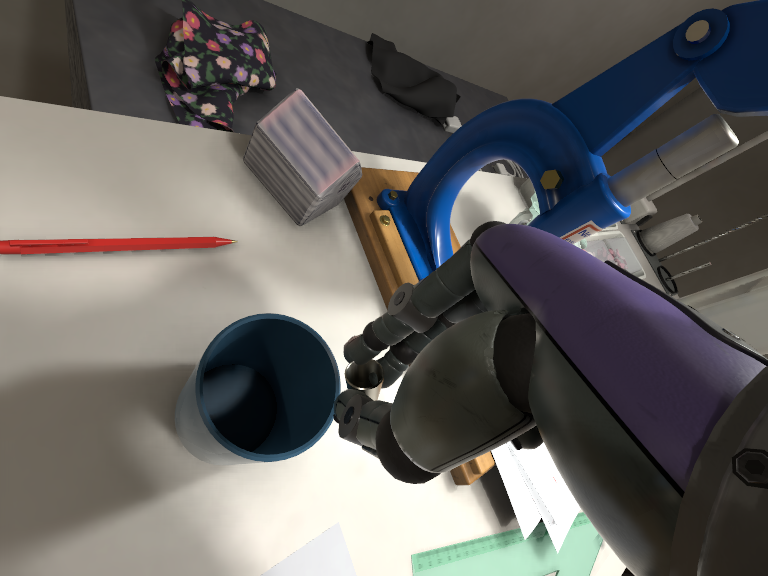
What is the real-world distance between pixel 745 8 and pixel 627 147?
2455 millimetres

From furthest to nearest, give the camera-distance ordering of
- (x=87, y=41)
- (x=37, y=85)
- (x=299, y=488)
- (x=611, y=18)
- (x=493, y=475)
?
(x=611, y=18) → (x=37, y=85) → (x=87, y=41) → (x=493, y=475) → (x=299, y=488)

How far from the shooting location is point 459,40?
3.685 ft

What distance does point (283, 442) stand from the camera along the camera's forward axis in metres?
0.220

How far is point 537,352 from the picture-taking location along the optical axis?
74 mm

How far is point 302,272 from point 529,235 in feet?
0.837

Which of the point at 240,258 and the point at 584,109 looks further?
the point at 240,258

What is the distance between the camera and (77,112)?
27.9 centimetres

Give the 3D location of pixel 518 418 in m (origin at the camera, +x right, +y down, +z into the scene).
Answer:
(0.029, 0.028, 0.080)

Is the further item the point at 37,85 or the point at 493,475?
the point at 37,85

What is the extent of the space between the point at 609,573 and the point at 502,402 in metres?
0.472

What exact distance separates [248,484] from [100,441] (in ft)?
0.292

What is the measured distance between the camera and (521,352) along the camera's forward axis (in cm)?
7.7

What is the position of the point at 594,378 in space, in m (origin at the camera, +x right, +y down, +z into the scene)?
(0.034, 0.015, 0.061)

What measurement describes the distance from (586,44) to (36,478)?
1.744 meters

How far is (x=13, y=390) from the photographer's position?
20.0 cm

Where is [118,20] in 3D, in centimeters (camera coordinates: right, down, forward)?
(-35.1, -35.4, 49.4)

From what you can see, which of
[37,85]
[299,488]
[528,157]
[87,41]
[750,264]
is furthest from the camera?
[750,264]

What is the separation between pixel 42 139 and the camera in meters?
0.258

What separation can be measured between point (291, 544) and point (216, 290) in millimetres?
183

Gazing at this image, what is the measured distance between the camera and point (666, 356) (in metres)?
0.057

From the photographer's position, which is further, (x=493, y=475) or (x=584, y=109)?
(x=493, y=475)

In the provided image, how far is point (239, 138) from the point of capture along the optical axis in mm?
355
